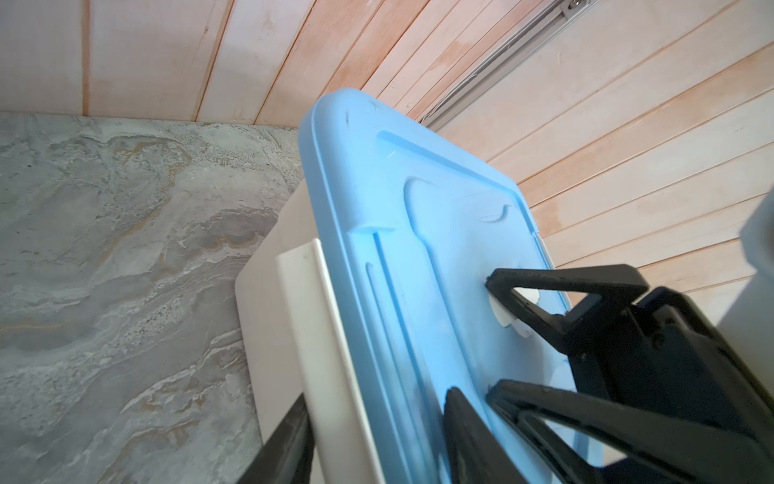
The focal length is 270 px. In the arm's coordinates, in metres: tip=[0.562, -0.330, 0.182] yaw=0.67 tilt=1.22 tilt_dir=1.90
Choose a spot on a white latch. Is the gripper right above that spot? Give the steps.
White latch: at (327, 335)
Spot straight below the gripper: (376, 406)
Gap right in the picture ≈ -0.026 m
Gap up in the picture ≈ 0.017 m
Picture right, in the arm's axes = (cos(yaw), sin(yaw)) = (cos(0.67), sin(0.67)) = (0.784, 0.621)
Picture up, in the arm's axes = (-sin(yaw), cos(yaw)) = (-0.621, 0.784)
Move = gap right × picture right + gap up × picture up = -0.026 × (0.784, 0.621) + 0.017 × (-0.621, 0.784) = (-0.031, -0.003) m
Goal = tip + move = (0.562, -0.330) + (-0.031, -0.003) = (0.531, -0.333) m
Length of the move = √((-0.031)² + (-0.003)²) = 0.031 m
Lined up (within 0.02 m)? 0.031 ≥ 0.02, so no
